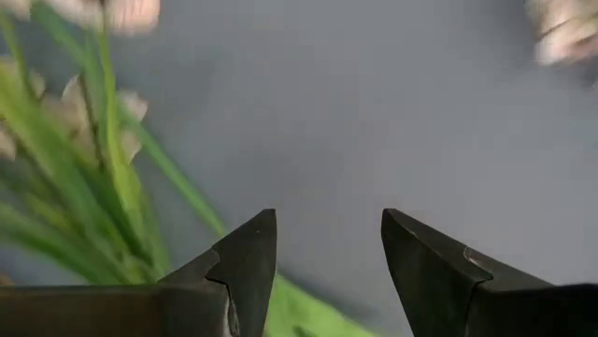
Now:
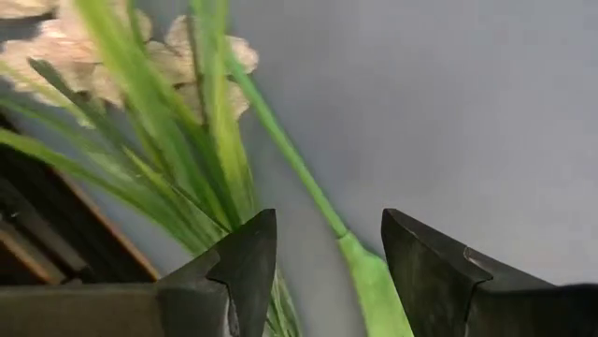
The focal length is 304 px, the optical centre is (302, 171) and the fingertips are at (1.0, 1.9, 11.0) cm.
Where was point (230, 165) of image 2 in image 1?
[127, 195]
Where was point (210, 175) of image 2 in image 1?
[108, 207]
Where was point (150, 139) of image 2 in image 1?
[46, 181]
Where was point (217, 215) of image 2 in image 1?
[117, 243]
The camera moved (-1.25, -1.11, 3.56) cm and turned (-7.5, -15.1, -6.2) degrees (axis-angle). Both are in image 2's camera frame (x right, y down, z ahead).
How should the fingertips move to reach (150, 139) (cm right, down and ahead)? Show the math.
In image 1: (46, 181)
Lens distortion: small, but the parallax is too slight for a reliable depth
Depth ≈ 11.4 cm
Right of the camera = (x − centre x) × depth ÷ focal length = (150 − 302) × 11.4 ÷ 304 = -5.7 cm
Down from the camera = (y − centre y) × depth ÷ focal length = (139 − 171) × 11.4 ÷ 304 = -1.2 cm
Offset = (right, down, depth) − fingertips = (-5.7, -1.2, 11.4) − (1.0, 1.9, 11.0) = (-6.7, -3.1, 0.4) cm
Between the fingers? no
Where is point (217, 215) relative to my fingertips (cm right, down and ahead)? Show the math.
In image 1: (117, 243)
Lens distortion: small
Without the rotation = (117, 243) rotated by (7.5, 15.1, 6.2) degrees = (212, 183)
Parallax in y = 183 − 215 = -32 px
Pixels from centre = 183 − 171 = 12 px
Depth = (focal length × move down − pixels from centre × move ahead) ÷ parallax = (304 × (-1.11) − 12 × 3.56) ÷ (-32) = (-337.44 − 42.72) ÷ (-32) = -380.16 ÷ (-32) = 11.9 cm
Right of the camera = (x − centre x) × depth ÷ focal length = (217 − 302) × 11.9 ÷ 304 = -3.3 cm
Down from the camera = (y − centre y) × depth ÷ focal length = (215 − 171) × 11.9 ÷ 304 = 1.7 cm
Offset = (right, down, depth) − fingertips = (-3.3, 1.7, 11.9) − (1.0, 1.9, 11.0) = (-4.3, -0.2, 0.9) cm
Between the fingers? maybe
